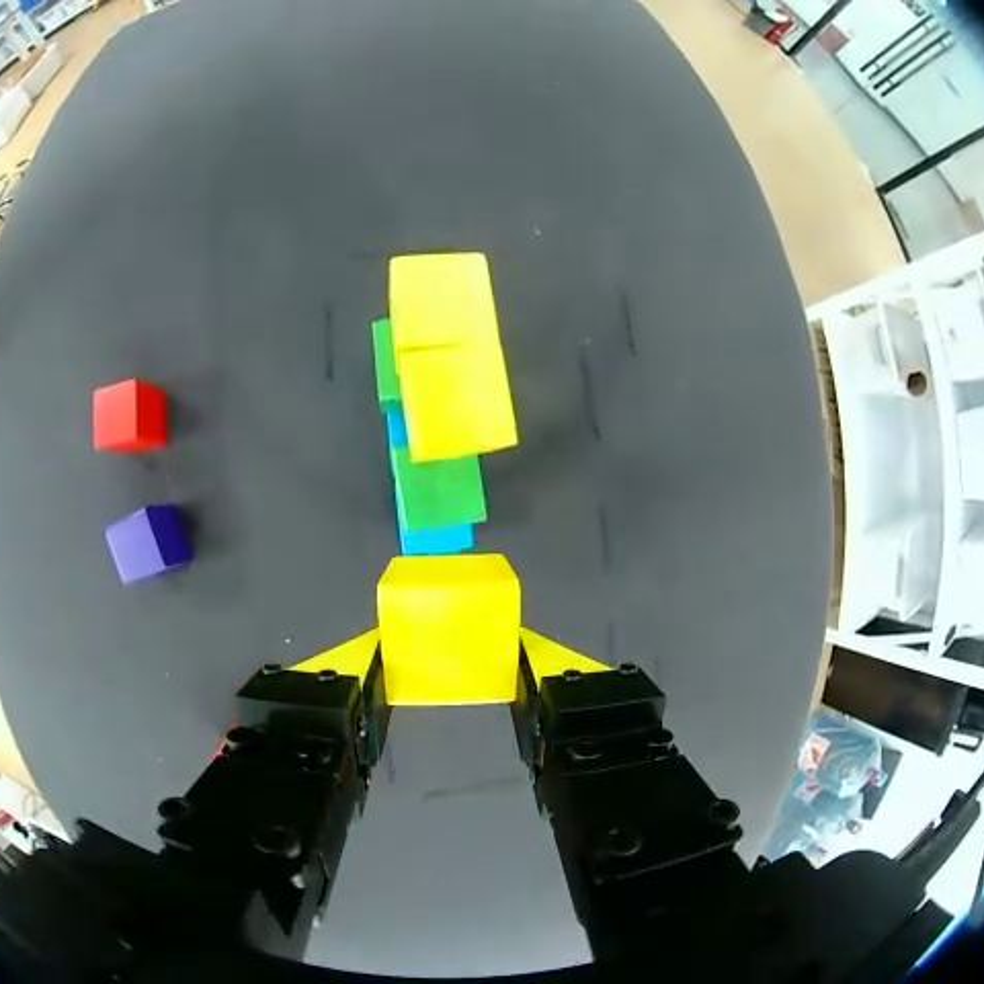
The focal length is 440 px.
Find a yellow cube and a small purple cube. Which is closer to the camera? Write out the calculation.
Yellow cube: at (449, 609), depth ≈ 8.4 cm
Small purple cube: at (150, 542), depth ≈ 15.7 cm
Depths: 8.4 < 15.7
Closer to the camera: yellow cube
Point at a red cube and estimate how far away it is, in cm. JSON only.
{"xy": [132, 419], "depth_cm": 15.7}
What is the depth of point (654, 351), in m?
0.221
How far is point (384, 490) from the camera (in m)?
0.201
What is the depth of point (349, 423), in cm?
19.9
